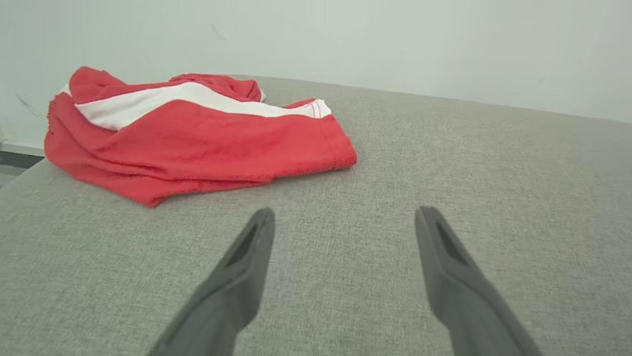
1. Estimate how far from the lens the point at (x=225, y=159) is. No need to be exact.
27 cm
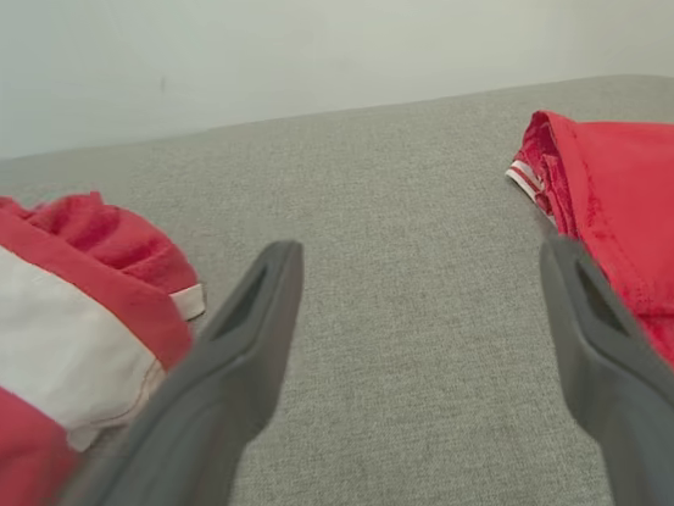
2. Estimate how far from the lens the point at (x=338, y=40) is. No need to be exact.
61 cm
